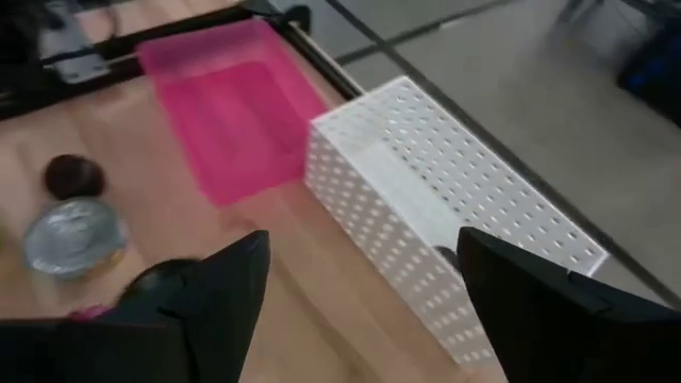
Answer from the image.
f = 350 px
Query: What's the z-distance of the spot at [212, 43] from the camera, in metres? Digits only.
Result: 0.523
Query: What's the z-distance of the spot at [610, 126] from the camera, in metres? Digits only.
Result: 1.985
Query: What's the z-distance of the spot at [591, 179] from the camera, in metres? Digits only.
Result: 1.738
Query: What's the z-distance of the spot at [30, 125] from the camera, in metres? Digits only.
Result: 0.448
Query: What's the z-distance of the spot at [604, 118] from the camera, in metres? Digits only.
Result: 2.014
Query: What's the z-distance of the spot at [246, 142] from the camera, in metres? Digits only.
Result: 0.483
